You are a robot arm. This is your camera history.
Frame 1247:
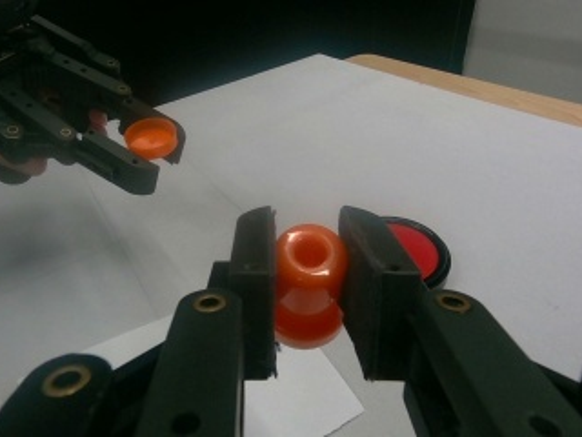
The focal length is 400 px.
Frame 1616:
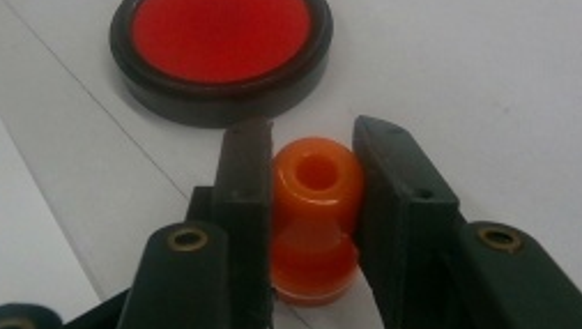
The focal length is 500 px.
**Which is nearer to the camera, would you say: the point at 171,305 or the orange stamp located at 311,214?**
The point at 171,305.

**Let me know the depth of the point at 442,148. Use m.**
Around 0.140 meters.

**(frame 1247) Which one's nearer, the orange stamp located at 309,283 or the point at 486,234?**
The orange stamp located at 309,283.

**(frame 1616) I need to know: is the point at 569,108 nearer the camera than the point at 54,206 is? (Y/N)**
N.

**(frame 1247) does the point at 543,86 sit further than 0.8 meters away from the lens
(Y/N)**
Y.

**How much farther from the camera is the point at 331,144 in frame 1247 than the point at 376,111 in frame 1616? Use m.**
0.236 meters.

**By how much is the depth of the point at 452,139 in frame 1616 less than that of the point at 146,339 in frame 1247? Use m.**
0.079 meters.

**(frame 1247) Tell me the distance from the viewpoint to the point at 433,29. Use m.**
Around 1.411 meters.

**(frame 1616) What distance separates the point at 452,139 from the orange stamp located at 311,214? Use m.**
Around 0.069 meters.

